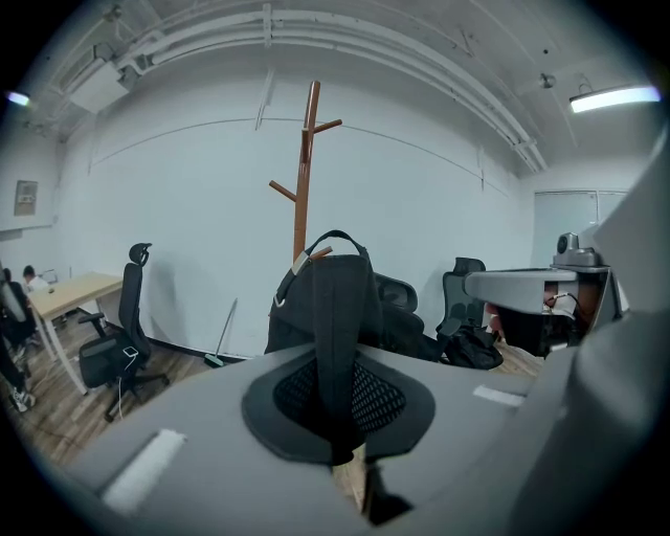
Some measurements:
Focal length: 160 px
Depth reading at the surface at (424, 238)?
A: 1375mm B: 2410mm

A

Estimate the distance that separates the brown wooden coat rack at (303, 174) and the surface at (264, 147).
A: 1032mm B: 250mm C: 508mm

A

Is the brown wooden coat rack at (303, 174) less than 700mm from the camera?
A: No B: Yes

B

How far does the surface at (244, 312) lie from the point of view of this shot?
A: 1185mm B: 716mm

A

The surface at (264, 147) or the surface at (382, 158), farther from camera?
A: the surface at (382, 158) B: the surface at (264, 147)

A

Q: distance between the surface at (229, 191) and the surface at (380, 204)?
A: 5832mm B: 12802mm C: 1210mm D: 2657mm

C

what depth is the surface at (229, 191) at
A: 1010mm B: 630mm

A

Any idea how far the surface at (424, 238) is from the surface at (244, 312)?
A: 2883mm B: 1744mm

B

